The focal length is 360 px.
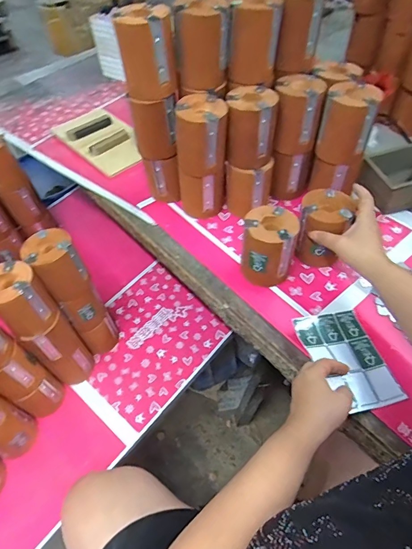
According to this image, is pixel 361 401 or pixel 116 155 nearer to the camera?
pixel 361 401

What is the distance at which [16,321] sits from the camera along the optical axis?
0.545m

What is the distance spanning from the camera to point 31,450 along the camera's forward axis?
669 millimetres

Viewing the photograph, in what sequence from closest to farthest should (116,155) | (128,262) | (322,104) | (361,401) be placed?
(361,401) → (322,104) → (116,155) → (128,262)

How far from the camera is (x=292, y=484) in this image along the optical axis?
33.0cm

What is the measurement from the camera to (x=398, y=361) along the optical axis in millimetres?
483

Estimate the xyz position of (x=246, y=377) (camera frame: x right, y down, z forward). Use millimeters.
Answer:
(131, 330, 1148)

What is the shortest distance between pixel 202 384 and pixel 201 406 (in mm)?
73

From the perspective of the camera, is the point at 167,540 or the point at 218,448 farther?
the point at 218,448

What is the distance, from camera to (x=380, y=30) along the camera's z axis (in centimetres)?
69.0

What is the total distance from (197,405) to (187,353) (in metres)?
0.444

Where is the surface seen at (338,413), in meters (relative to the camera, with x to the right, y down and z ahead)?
(0.139, 0.146, 0.378)

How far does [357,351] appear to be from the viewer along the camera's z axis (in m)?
0.493

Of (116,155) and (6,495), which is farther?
(116,155)

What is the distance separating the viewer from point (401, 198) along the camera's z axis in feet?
2.364

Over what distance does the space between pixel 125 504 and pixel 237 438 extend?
24.41 inches

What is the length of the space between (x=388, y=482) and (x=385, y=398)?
19.9 centimetres

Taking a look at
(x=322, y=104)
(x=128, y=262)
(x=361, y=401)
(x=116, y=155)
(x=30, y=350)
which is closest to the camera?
(x=361, y=401)

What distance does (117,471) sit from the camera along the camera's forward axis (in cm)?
54.9

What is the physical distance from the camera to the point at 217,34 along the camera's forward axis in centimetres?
49.7

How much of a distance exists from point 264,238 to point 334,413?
238 mm

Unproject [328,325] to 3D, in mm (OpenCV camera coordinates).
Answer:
(174, 73, 511)

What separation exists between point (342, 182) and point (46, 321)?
541 mm
